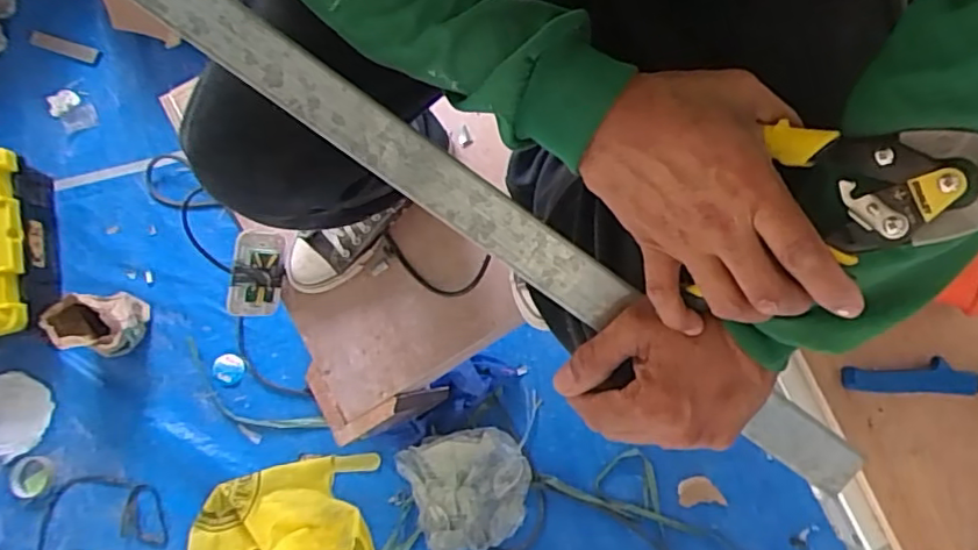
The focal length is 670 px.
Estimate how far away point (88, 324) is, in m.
1.370
